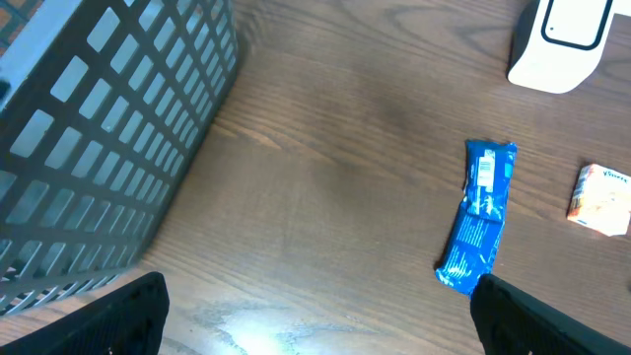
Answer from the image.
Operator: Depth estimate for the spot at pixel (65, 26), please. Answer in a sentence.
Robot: From the look of it, the spot at pixel (65, 26) is 16.0 cm from the camera.
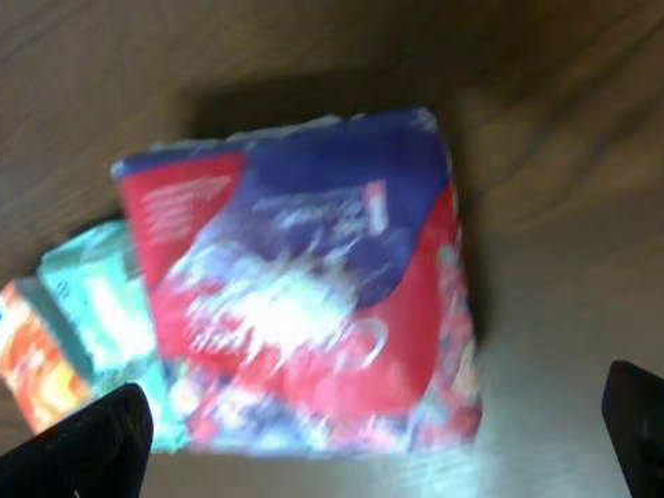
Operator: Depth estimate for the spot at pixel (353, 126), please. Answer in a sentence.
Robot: From the look of it, the spot at pixel (353, 126) is 15.4 cm from the camera.
